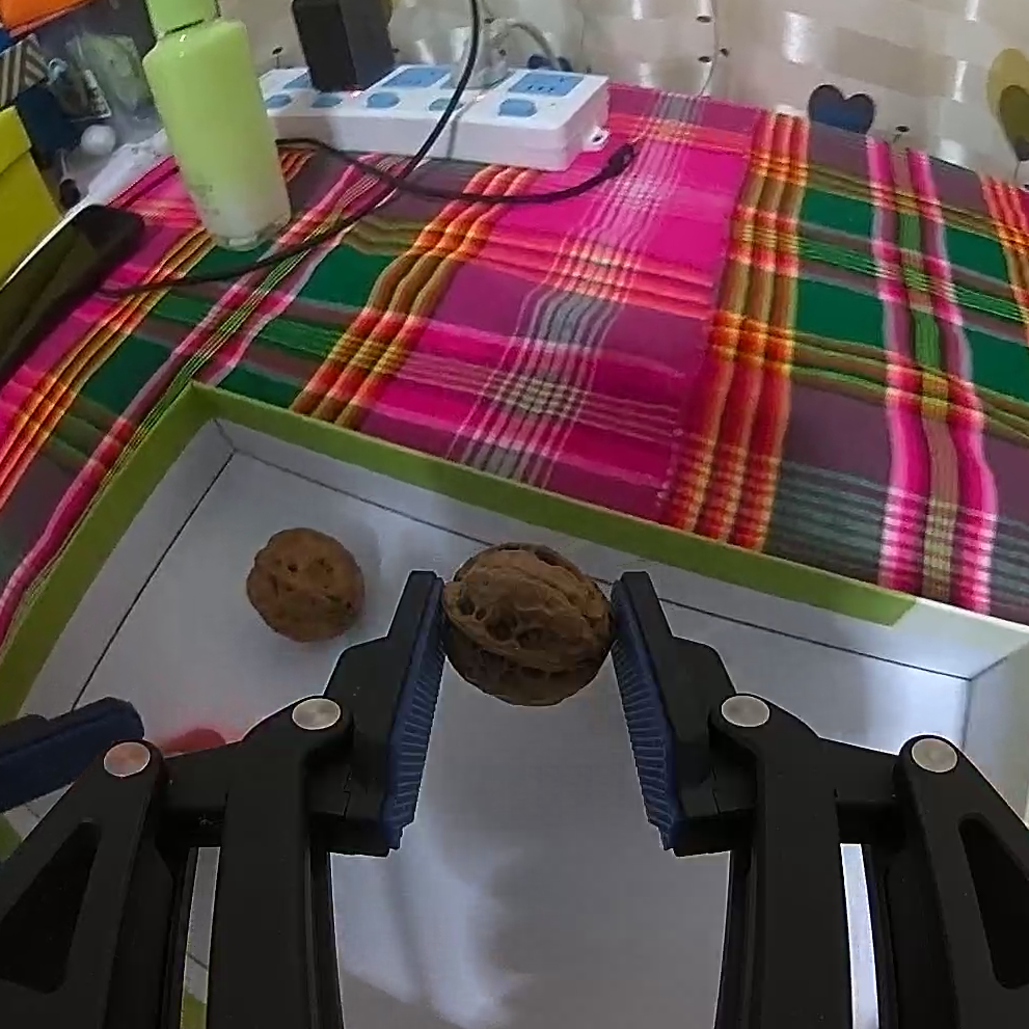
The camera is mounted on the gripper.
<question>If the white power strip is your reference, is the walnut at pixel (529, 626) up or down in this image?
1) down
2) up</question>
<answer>1</answer>
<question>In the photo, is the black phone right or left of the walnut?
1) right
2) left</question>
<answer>2</answer>
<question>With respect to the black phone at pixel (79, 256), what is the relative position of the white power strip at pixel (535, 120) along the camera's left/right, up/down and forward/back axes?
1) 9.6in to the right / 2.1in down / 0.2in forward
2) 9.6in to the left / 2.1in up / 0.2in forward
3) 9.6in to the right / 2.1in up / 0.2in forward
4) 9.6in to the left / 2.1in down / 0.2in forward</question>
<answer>3</answer>
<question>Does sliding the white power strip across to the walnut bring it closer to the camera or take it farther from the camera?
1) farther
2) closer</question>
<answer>2</answer>
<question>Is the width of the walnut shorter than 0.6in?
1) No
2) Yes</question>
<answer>1</answer>
